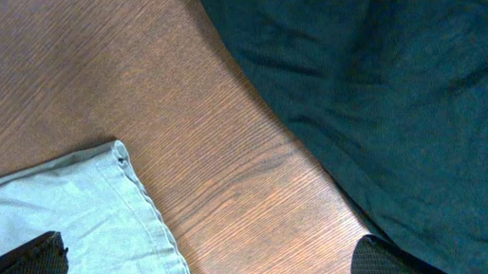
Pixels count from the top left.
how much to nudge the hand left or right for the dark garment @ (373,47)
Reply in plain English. 4.9 in right, approximately.
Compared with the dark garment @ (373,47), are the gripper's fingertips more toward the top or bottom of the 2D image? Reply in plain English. The gripper's fingertips are nearer the bottom of the 2D image than the dark garment @ (373,47).
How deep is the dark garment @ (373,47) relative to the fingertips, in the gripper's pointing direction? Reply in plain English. Something like 6.8 in.
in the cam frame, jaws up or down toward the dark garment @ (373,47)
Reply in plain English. Up, toward the dark garment @ (373,47).
